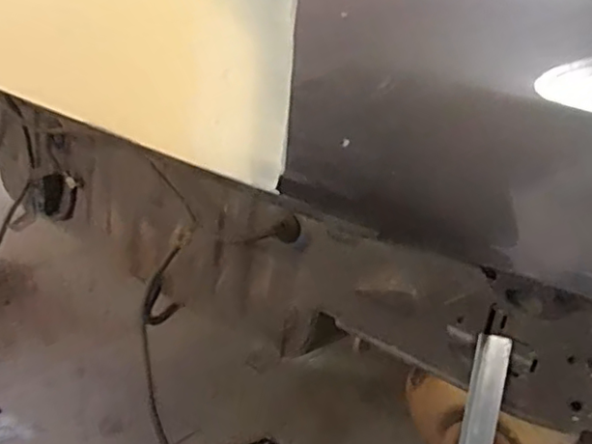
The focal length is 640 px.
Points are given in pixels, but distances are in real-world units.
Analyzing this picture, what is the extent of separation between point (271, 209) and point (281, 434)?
60.7 centimetres

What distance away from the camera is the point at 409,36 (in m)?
0.373

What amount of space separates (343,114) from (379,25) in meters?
0.058

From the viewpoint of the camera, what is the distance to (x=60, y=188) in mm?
884

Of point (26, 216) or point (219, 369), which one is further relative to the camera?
point (219, 369)

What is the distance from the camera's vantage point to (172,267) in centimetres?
83.5

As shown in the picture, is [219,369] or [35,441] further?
[219,369]

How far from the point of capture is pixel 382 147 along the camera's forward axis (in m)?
0.398

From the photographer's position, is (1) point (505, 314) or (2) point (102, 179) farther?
(2) point (102, 179)

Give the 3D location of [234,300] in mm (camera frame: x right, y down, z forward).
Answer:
(-70, 91, 736)

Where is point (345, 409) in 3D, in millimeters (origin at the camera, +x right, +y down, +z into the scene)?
(92, 351, 1178)

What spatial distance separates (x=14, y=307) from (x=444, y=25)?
49.58 inches

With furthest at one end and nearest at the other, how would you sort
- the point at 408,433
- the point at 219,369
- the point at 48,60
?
the point at 219,369 → the point at 408,433 → the point at 48,60

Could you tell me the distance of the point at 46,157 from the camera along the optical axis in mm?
901

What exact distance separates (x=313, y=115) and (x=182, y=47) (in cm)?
12.8

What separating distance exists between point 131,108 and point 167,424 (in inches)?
29.25

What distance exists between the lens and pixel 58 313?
138.3cm

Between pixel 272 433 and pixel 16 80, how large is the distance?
0.741 m

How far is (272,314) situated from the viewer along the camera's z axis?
700 mm

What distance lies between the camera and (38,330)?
1319 mm

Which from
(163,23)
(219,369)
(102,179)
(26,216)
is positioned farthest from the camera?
(219,369)

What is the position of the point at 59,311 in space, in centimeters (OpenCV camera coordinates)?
(-50.1, 19.1, 138.8)

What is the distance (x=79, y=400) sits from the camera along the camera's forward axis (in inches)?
44.81
